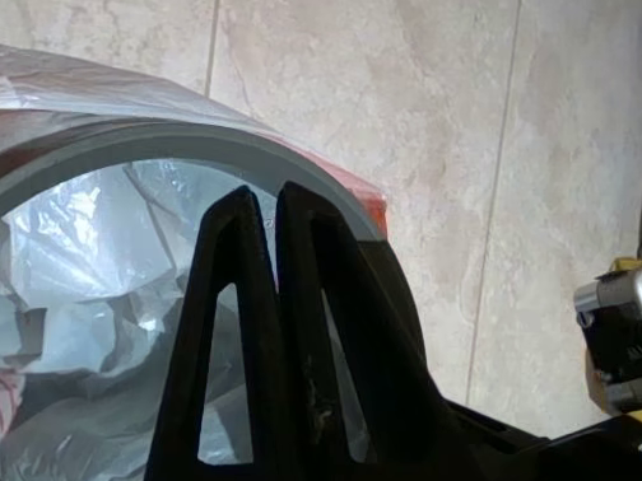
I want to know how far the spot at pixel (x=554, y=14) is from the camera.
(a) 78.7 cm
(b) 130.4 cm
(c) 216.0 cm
a
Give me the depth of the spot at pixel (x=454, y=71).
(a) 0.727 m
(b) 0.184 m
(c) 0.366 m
a
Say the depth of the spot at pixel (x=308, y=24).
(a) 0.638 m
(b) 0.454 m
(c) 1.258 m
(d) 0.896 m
a
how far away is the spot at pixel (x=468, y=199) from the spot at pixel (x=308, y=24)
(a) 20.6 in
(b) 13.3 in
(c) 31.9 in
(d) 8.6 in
d
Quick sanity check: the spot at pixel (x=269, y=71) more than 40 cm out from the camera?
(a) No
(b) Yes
b
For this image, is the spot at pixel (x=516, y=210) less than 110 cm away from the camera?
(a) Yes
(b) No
a
